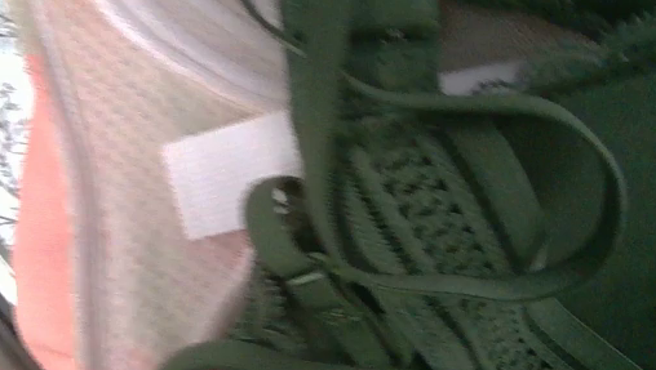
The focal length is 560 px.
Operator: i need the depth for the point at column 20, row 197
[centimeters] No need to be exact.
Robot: 14
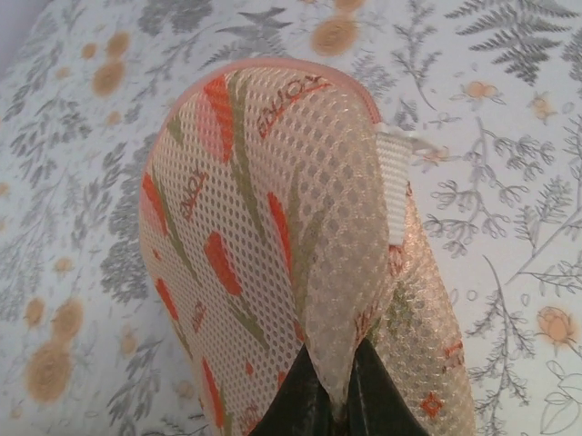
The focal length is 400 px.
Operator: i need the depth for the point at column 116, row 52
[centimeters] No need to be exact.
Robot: 43
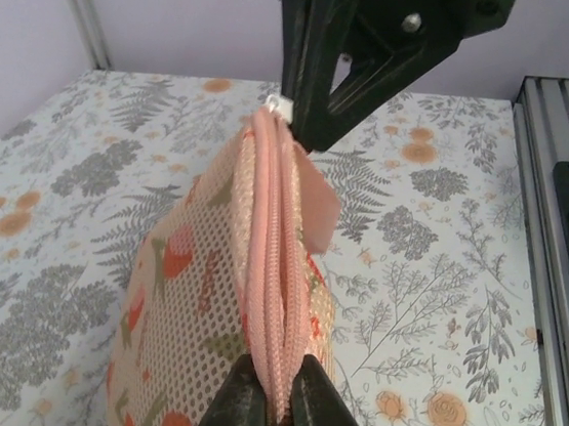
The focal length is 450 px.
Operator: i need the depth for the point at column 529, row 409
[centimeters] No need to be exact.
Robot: 32
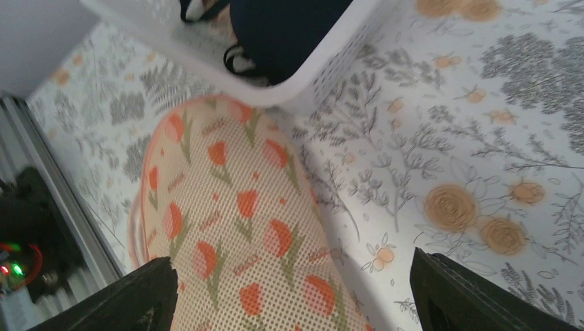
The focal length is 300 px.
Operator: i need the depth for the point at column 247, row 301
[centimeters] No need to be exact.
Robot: 21
